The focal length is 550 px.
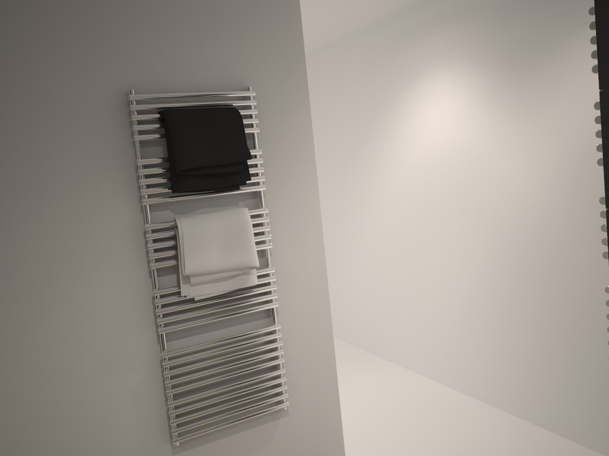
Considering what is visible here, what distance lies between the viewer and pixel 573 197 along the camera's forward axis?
2704mm

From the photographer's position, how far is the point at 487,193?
3.18m

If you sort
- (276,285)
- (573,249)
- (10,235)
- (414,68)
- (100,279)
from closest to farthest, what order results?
(10,235) → (100,279) → (276,285) → (573,249) → (414,68)

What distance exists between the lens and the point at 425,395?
144 inches

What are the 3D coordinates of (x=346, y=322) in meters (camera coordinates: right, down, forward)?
(0.37, 0.82, 4.80)

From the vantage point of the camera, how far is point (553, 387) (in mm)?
2987

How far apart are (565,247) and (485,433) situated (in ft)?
3.74

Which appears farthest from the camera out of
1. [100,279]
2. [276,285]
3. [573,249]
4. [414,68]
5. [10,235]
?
[414,68]

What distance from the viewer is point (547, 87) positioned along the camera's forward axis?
108 inches

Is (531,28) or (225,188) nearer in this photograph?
(225,188)

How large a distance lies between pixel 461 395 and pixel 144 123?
2.73m

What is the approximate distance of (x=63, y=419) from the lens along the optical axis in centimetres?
186

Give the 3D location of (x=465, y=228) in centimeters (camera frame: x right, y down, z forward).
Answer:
(99, 0, 338)

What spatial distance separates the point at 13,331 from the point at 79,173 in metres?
0.55

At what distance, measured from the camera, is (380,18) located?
3.74m

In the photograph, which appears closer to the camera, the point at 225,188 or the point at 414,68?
the point at 225,188

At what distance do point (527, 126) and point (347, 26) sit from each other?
1607 mm

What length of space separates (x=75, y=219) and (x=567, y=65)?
230cm

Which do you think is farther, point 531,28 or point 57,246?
point 531,28

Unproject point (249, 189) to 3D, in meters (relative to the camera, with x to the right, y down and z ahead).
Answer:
(-0.21, -0.15, 2.08)

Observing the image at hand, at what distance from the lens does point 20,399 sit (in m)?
1.79

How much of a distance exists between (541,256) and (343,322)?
224 centimetres

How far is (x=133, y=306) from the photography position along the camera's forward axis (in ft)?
6.39
